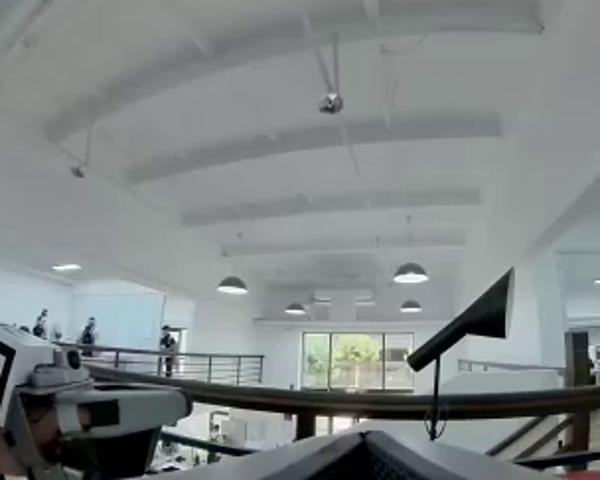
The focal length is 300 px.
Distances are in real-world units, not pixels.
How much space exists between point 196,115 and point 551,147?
3.775 m

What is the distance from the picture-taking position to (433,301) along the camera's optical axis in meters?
6.700

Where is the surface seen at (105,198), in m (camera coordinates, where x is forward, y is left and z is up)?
(4.748, 3.225, 0.743)

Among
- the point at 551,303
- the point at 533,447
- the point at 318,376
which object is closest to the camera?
the point at 533,447

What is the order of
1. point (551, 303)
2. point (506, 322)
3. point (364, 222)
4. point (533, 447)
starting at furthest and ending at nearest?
1. point (364, 222)
2. point (551, 303)
3. point (533, 447)
4. point (506, 322)

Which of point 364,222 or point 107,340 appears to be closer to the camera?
point 364,222

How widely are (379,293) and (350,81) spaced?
530.9 cm

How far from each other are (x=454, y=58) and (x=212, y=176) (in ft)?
12.206

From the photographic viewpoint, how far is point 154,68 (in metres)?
2.887

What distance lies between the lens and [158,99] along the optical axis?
131.51 inches

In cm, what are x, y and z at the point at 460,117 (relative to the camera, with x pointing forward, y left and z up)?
(316.4, -184.7, 153.0)

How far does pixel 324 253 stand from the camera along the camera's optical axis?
665.4cm

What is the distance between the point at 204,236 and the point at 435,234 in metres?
4.957

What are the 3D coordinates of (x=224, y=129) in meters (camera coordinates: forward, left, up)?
(3.873, 0.995, 1.425)

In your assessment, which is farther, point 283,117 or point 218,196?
point 218,196

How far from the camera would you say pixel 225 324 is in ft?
23.852

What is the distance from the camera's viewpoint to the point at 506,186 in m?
3.187

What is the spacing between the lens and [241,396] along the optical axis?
96.6 centimetres

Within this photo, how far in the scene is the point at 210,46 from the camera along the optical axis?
104.50 inches

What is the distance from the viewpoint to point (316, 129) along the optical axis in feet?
12.491

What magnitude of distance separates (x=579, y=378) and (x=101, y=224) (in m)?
6.526

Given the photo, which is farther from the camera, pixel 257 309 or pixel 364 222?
pixel 257 309

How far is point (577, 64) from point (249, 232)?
5.824 m
